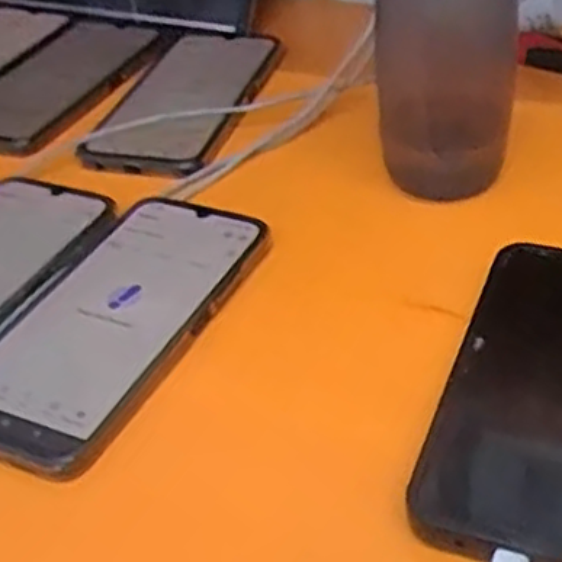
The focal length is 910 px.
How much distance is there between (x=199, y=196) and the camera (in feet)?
1.635

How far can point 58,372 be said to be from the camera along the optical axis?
387 mm

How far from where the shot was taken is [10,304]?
42.9 centimetres

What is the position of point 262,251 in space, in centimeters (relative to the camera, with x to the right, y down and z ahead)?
(-0.9, -1.4, 44.6)

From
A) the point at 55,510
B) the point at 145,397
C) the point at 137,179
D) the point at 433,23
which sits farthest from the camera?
the point at 137,179

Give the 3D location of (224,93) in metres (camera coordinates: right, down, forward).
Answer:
(-0.035, -0.117, 0.572)

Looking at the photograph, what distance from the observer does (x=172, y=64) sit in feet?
1.985

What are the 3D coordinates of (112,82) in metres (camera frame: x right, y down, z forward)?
(-0.109, -0.129, 0.600)

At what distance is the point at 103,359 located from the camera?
38.9cm

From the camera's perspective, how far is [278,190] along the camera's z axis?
1.625 ft

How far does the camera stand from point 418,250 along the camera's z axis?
0.446 metres

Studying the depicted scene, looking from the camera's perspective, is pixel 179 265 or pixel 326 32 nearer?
pixel 179 265

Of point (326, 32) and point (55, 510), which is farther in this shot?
point (326, 32)

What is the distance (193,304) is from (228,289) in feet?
0.063

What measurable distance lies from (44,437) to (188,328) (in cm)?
7.8

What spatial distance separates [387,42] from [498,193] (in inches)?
4.16

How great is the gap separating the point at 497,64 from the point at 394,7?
0.057m

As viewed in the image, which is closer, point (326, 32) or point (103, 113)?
point (103, 113)

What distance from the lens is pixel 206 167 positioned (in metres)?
0.520

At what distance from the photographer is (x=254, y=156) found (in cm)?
52.8

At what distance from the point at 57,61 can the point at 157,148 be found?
14.3cm

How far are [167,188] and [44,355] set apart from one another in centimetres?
13.8

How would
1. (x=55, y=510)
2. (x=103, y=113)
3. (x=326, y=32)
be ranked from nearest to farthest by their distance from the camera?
(x=55, y=510) < (x=103, y=113) < (x=326, y=32)
